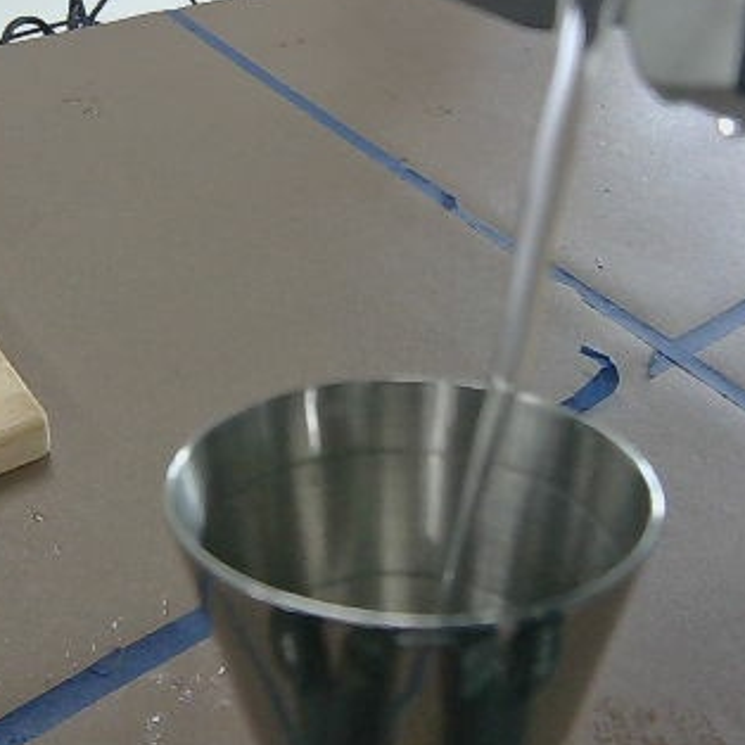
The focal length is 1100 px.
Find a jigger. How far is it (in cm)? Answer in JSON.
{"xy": [311, 504], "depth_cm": 14.7}
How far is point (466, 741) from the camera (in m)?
0.118
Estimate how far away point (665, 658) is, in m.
0.331
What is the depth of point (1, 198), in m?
0.511
